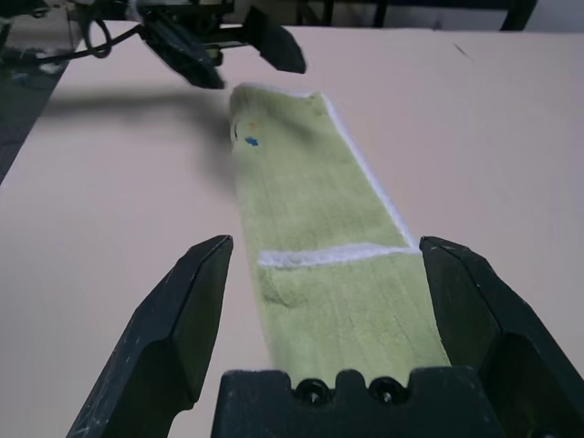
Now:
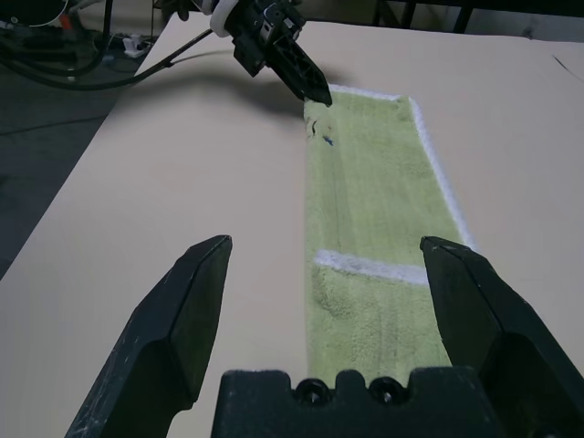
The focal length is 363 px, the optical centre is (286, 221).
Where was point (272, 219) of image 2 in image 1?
[213, 226]
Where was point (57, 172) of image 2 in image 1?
out of view
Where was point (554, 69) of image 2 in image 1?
[460, 56]
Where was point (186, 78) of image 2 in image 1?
[109, 93]
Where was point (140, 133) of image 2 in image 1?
[65, 155]
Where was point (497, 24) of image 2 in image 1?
[410, 16]
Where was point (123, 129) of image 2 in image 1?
[45, 152]
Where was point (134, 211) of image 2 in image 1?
[67, 237]
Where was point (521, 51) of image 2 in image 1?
[431, 41]
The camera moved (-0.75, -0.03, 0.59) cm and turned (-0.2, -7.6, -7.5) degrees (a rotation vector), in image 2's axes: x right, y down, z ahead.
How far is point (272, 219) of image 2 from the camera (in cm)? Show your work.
In image 1: (213, 226)
Lens distortion: small
With the camera's turn undone = (213, 226) rotated by (0.2, 7.6, 7.5) degrees = (262, 218)
Parallax in x = 262 - 272 = -10 px
Pixels from centre = 262 - 286 = -24 px
Depth = (focal length * move right - pixels from centre * move ahead) / parallax = (363 * (-0.75) - (-24) * 0.59) / (-10) = (-272.25 - (-14.16)) / (-10) = -258.09 / (-10) = 25.8 cm
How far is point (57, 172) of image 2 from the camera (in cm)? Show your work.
In image 1: out of view, so can't triangulate
Depth by eye ~ 134.8 cm
